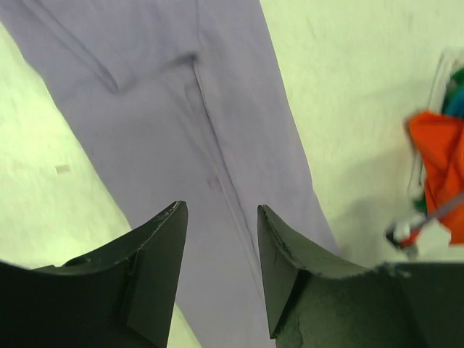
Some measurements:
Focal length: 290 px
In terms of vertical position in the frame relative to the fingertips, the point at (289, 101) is further up.
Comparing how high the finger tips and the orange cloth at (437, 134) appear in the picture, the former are lower.
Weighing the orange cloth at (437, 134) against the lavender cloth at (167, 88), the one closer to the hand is the lavender cloth.
